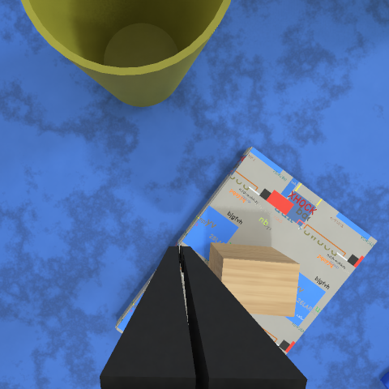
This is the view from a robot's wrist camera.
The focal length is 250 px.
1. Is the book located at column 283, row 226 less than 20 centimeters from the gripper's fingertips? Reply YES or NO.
YES.
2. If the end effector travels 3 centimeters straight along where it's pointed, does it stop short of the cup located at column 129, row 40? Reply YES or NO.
YES.
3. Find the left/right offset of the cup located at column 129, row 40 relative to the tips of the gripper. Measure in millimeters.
Left 36 millimeters.
